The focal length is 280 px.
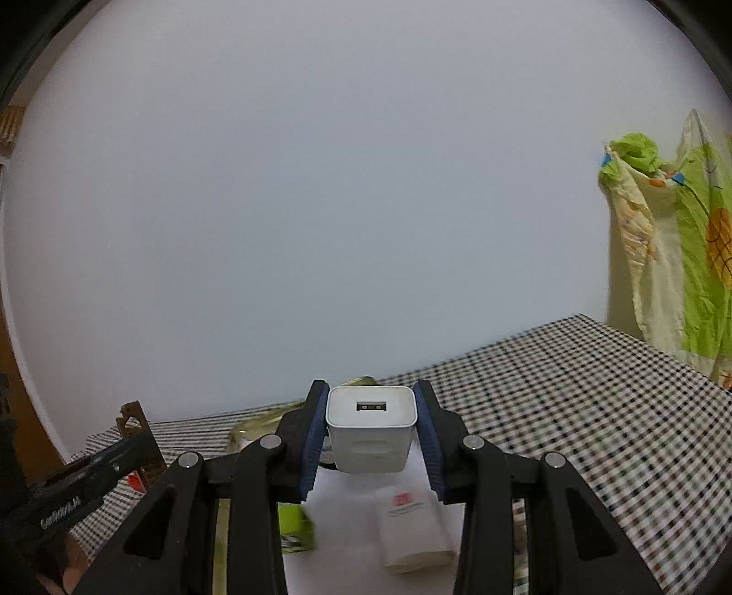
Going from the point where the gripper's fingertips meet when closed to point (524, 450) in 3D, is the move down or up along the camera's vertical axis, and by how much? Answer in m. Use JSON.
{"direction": "down", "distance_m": 0.080}

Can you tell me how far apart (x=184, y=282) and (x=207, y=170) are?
0.663ft

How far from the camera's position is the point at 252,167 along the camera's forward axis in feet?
1.208

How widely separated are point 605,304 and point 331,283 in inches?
20.22

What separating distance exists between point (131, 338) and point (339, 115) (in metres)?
0.616

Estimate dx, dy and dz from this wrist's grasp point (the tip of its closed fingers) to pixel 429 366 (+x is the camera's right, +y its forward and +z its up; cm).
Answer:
(8.7, 28.2, -4.3)

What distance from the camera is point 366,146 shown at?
359 millimetres

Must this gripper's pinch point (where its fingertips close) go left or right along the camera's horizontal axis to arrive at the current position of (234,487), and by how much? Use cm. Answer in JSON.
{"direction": "left", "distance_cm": 3.4}

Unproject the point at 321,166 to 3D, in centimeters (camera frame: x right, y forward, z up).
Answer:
(-7.1, 36.9, 21.4)

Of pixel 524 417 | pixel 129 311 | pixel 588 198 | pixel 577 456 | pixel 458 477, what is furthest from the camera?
pixel 129 311

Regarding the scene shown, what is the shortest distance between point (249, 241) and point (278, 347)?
0.178 meters

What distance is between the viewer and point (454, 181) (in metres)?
0.370

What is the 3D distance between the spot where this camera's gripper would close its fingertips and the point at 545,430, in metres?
0.188

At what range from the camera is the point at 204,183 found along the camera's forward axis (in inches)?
14.72

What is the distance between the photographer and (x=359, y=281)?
0.416 metres

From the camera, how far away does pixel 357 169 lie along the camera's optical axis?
14.56 inches

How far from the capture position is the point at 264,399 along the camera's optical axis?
1.558 ft

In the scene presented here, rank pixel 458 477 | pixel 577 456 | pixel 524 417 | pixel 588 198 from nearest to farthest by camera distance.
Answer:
pixel 458 477 → pixel 577 456 → pixel 524 417 → pixel 588 198

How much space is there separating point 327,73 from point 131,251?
49.2cm

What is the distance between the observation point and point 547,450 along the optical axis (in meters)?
0.182

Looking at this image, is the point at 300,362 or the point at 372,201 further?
the point at 300,362

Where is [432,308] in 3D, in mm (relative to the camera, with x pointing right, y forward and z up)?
(94, 423, 6)

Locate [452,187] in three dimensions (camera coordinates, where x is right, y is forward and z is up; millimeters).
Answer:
(120, 373, 183)

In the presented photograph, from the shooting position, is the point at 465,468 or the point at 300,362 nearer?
the point at 465,468

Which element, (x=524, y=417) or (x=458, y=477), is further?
(x=524, y=417)

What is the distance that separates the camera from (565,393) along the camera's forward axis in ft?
0.782

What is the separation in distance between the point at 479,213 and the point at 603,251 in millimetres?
270
